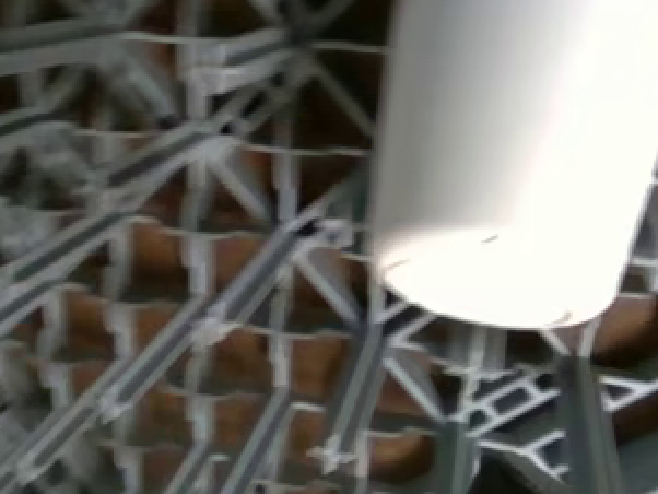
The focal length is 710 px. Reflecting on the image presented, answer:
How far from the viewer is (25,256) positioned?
0.311 m

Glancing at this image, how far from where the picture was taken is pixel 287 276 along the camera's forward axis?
0.945ft

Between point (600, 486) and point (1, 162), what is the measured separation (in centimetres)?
26.0

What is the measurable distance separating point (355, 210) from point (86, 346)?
154mm

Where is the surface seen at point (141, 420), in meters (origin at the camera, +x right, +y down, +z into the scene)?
(-0.092, 0.085, 0.339)

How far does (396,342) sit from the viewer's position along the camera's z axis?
0.934 feet

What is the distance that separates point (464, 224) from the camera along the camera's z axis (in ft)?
0.542

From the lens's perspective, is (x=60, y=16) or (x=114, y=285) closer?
(x=60, y=16)

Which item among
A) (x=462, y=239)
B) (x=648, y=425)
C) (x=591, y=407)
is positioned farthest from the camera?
(x=648, y=425)

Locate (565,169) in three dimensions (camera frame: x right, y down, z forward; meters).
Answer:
(0.051, -0.017, 0.164)

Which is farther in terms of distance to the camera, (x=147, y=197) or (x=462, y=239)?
(x=147, y=197)

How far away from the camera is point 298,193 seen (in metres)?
0.275

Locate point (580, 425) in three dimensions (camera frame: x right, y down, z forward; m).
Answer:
(0.082, 0.059, 0.250)

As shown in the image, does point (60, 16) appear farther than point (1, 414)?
No

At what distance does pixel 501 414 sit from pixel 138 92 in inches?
7.46

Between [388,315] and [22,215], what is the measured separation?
16.7 centimetres

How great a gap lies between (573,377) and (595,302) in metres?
0.100

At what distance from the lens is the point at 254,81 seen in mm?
258

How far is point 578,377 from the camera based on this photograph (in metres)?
0.268

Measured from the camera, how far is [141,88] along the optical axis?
0.887 ft

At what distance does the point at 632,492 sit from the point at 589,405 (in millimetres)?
49

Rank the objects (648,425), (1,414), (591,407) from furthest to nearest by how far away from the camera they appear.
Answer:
(1,414), (648,425), (591,407)

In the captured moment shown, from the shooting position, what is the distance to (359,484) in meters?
0.320
